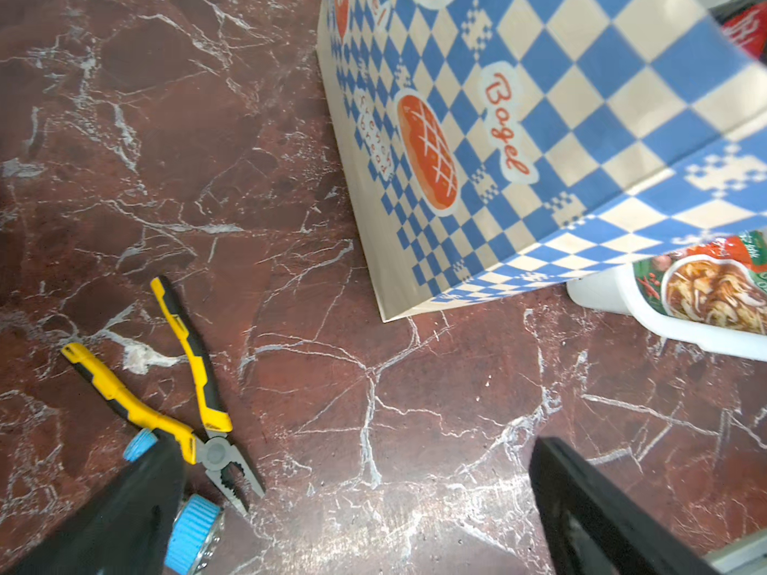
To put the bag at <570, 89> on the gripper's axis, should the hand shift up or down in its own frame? Up.
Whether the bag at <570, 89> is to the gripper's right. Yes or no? Yes.
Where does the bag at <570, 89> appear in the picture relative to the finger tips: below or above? Above.
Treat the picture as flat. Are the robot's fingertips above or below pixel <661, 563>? Above.
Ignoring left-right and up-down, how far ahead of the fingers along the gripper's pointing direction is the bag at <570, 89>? Approx. 4.0 cm.
